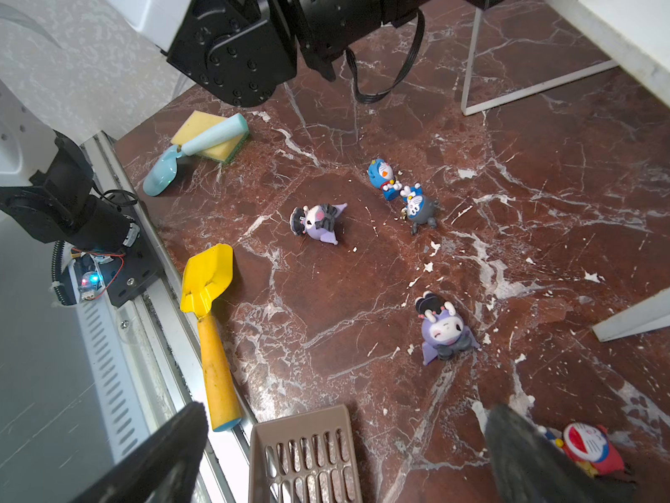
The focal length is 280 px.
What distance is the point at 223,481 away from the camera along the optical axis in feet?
0.828

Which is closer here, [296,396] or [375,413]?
[375,413]

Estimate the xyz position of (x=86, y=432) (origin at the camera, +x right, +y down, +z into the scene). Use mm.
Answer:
(-260, 177, 302)

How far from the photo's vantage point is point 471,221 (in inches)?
12.03

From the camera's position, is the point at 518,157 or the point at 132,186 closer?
the point at 518,157

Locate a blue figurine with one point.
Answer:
(379,174)

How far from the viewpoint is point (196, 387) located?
29.8 cm

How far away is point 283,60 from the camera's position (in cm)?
19.2

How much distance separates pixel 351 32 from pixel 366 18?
12 millimetres

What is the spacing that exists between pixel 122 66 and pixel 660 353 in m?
0.854

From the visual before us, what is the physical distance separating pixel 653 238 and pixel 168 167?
0.590 meters

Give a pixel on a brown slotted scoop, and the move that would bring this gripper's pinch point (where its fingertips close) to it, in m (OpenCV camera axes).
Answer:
[302,453], offset (-0.029, 0.112, 0.150)

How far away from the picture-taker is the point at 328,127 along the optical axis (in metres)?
0.432

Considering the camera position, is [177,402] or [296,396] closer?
[296,396]

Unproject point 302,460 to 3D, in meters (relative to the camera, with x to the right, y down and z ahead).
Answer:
(-0.027, 0.166, 0.240)

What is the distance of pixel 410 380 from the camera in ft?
0.825

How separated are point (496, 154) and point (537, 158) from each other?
4.3 cm

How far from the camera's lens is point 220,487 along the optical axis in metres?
0.250

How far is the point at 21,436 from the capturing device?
318 mm

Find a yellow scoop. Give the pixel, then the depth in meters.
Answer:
(205,279), 0.325 meters
